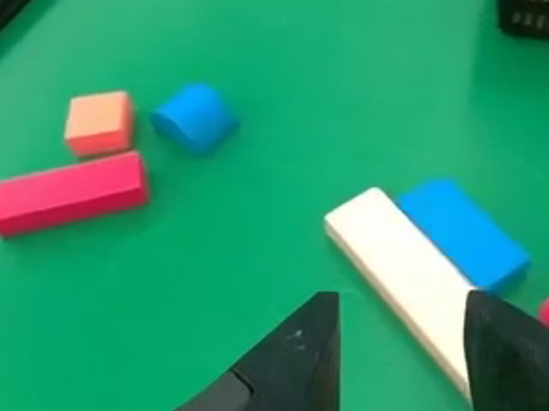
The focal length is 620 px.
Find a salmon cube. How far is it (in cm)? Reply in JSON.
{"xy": [99, 120], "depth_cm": 32.8}
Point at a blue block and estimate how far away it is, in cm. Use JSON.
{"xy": [464, 232], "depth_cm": 27.3}
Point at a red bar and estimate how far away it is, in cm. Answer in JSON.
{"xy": [67, 192], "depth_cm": 30.1}
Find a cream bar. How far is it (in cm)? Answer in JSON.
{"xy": [398, 277], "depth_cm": 26.0}
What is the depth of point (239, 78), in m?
0.363
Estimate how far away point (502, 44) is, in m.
0.365
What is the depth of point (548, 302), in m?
0.255
